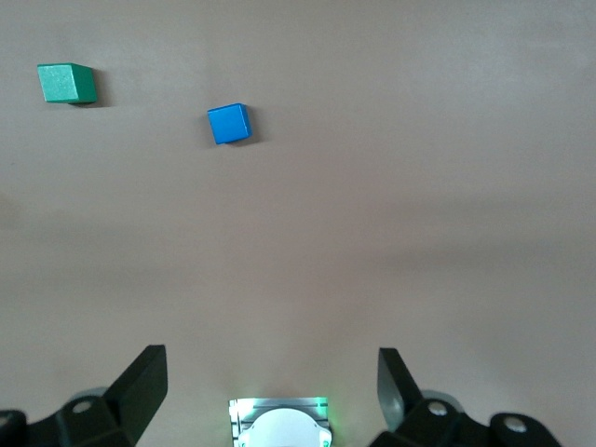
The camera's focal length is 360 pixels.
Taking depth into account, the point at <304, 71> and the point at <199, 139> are 0.194 m apart.
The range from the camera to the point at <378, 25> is 0.525 m.
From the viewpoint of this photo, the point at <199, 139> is 0.571 m away.
